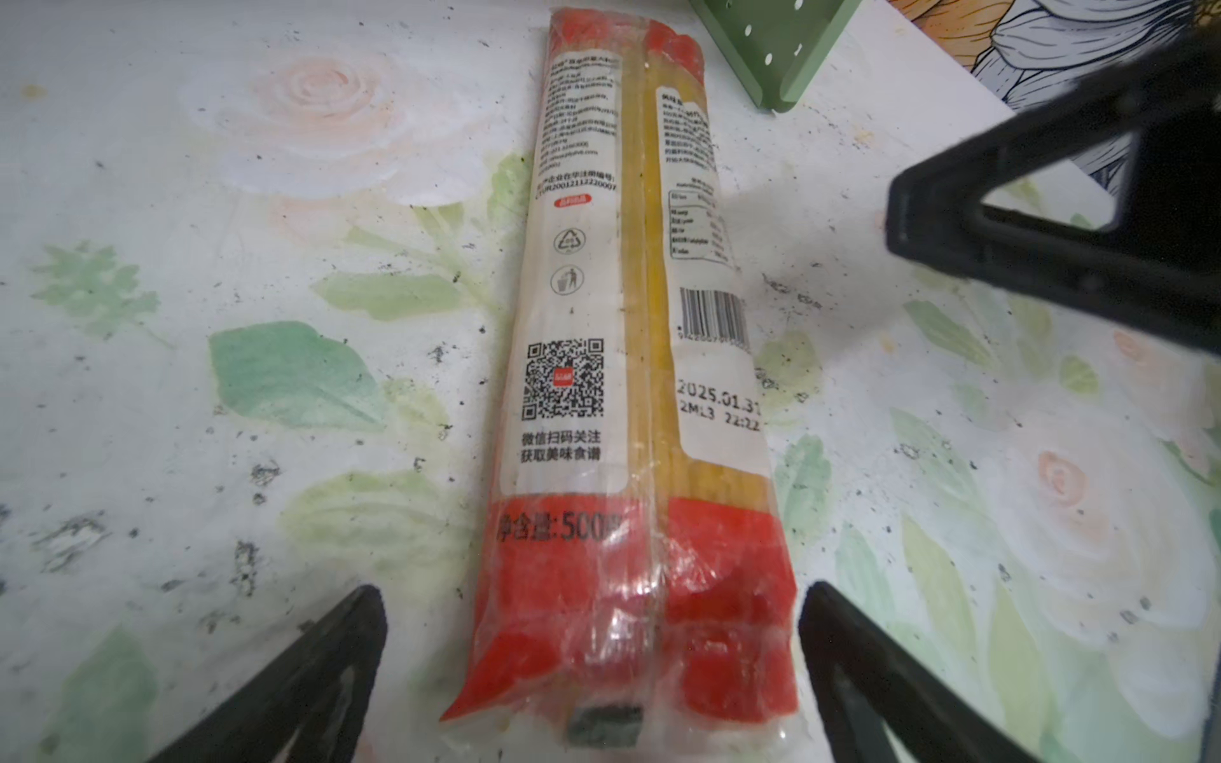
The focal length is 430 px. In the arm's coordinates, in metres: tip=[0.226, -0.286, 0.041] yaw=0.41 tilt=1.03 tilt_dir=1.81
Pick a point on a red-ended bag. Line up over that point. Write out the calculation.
Red-ended bag: pixel (634, 396)
Going straight down, the gripper lands at: (591, 615)
Offset right in the picture ≈ 0.012 m
Offset up in the picture ≈ 0.051 m
Picture right, in the arm's axes = (cos(yaw), sin(yaw)) = (cos(0.41), sin(0.41)) = (0.917, 0.399)
Picture up, in the arm's axes = (-sin(yaw), cos(yaw)) = (-0.399, 0.917)
Move = offset right × picture right + offset up × picture up = 0.012 × (0.917, 0.399) + 0.051 × (-0.399, 0.917) = (-0.009, 0.052) m
Goal = tip + move = (0.226, -0.286) + (-0.009, 0.052) = (0.217, -0.234) m
Length of the move = √((-0.009)² + 0.052²) = 0.053 m
Already lined up (within 0.02 m)? 0.053 ≥ 0.02, so no
